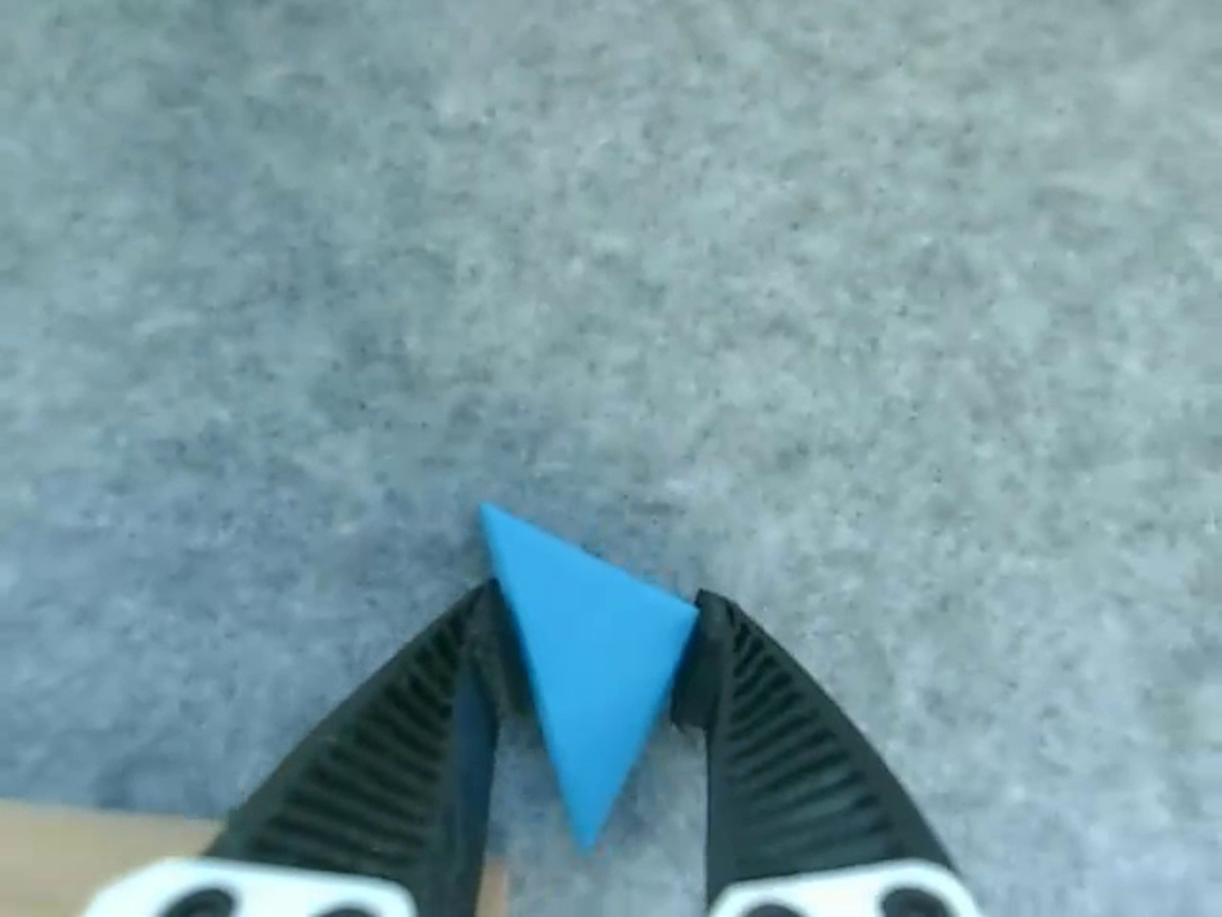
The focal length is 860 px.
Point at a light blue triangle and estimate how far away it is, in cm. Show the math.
Pixel: (587, 660)
Opposite edges: (530, 677), (694, 626)
Apparent size = sqrt((694 - 530)^2 + (677 - 626)^2) = 172 px
Physical size: about 2.2 cm
Distance = focal length * physical size / apparent size = 860 * 2.2 / 172 = 11.0 cm
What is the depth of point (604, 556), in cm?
12.4
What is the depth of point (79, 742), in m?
0.117
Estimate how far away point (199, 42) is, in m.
0.136
